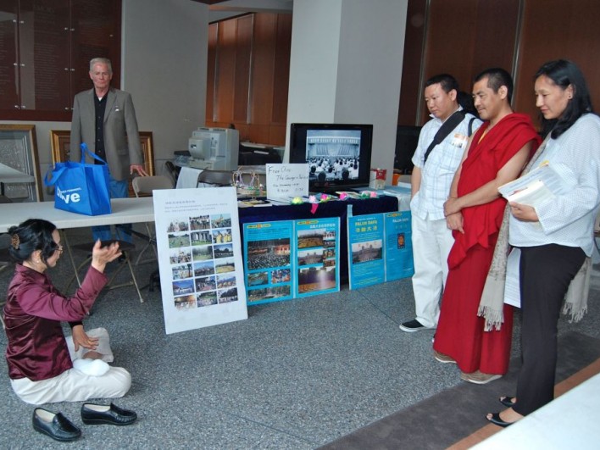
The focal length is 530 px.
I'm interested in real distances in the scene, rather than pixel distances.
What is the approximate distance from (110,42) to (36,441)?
5.55 meters

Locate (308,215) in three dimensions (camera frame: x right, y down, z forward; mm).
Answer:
(59, -69, 3950)

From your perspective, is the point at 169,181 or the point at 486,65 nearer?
the point at 169,181

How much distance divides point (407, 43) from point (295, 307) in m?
6.39

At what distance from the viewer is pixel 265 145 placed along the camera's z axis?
32.4 feet

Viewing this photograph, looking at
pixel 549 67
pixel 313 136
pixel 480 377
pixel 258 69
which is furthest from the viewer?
pixel 258 69

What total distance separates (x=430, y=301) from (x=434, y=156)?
95 centimetres

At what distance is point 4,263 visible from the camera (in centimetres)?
318

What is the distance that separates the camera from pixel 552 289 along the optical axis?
2.17 meters

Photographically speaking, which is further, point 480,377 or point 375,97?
point 375,97

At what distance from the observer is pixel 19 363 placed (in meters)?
2.29

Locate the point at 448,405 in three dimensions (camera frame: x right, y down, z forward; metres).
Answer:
(0.73, 0.89, 2.64)

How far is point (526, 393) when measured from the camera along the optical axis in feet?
7.42

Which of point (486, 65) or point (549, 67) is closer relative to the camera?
point (549, 67)

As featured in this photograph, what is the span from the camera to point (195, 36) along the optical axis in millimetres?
7368

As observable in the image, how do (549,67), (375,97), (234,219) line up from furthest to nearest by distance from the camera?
(375,97), (234,219), (549,67)

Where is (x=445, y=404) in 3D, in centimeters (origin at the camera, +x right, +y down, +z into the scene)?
(72, 89, 265)

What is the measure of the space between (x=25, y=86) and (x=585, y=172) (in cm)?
584

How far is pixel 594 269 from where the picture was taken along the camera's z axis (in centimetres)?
568

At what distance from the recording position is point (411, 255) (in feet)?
15.4

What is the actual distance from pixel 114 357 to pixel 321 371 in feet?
3.72

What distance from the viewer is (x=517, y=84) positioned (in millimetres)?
7738

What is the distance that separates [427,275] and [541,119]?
126 cm
